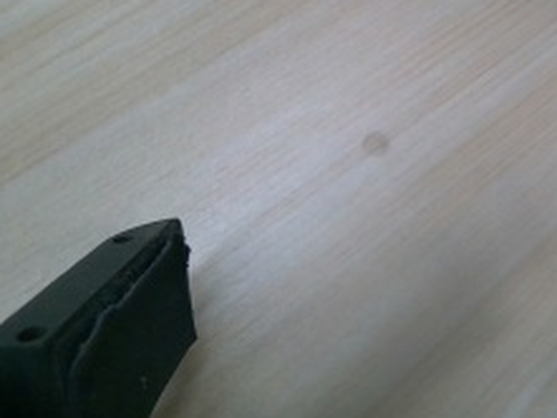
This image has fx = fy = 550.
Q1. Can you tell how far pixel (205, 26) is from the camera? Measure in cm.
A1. 13.2cm.

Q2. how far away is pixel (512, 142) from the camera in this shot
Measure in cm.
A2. 12.9cm.

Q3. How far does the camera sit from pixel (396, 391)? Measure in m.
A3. 0.110m.

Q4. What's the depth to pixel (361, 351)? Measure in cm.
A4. 11.2cm.

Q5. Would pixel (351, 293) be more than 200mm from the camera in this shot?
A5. No.

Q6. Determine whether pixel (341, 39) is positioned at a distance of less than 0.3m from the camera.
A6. Yes.

